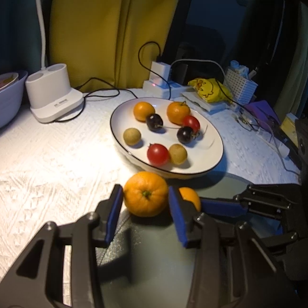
Q: What's nearer the camera in this picture, point (78, 161) or point (191, 33)?
A: point (78, 161)
Q: depth check: point (119, 79) beyond the white basket near (241, 82)? Yes or no?
A: no
Q: Point (260, 128): more than 70 centimetres from the lens or not? Yes or no?
A: no
